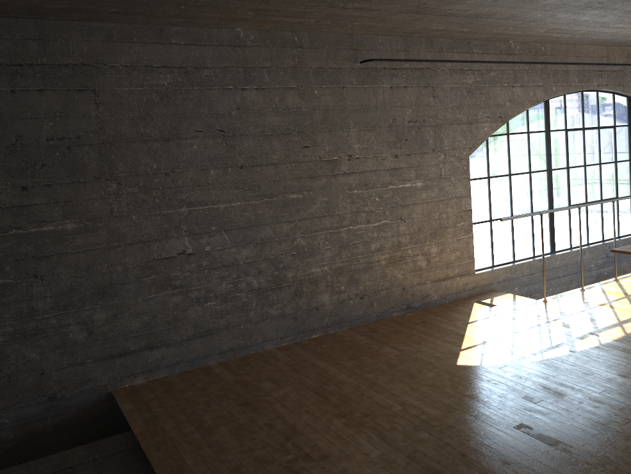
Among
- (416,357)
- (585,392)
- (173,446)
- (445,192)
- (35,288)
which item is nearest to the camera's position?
(173,446)

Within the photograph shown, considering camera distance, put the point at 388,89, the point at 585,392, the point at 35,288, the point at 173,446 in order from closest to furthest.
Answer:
the point at 173,446 < the point at 585,392 < the point at 35,288 < the point at 388,89

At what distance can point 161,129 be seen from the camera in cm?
399

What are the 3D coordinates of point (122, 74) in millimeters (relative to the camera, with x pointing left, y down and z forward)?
(1334, -1115, 3813)

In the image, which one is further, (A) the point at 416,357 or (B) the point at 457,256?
(B) the point at 457,256

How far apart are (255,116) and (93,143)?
122 cm

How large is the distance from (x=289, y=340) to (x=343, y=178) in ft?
4.61

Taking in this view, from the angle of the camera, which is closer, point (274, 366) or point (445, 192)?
point (274, 366)

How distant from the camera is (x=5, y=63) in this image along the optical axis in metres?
3.47

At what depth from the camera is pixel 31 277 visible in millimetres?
3691

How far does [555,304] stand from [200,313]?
317cm

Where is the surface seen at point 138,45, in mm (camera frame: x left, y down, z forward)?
(1236, -1331, 3847)

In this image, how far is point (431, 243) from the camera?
211 inches

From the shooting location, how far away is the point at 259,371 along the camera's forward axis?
4.18 meters

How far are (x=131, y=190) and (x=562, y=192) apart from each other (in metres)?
32.3

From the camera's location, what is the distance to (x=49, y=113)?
362 centimetres

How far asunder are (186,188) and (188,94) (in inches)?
27.1

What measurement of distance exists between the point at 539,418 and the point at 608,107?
118 ft

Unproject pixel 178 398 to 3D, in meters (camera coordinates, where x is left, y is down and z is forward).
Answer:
(0.90, 1.05, 3.82)

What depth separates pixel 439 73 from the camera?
521cm

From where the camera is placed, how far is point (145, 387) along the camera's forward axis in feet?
13.3

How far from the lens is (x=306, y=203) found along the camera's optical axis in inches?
183

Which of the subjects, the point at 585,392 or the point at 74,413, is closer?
the point at 585,392
